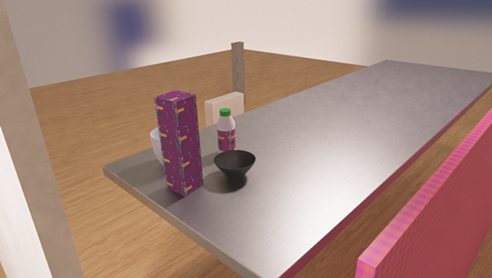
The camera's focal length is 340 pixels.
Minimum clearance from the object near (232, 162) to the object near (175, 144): 1.4 inches
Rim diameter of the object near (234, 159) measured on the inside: 3.8 inches
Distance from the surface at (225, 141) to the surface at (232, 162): 2.9 inches
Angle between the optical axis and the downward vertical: 66°
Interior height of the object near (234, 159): 1.5 inches
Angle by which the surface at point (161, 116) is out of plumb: 0°
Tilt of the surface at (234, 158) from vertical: 36°
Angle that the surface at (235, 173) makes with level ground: 55°
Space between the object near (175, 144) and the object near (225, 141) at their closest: 5.4 inches
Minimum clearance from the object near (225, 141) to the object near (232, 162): 1.9 inches
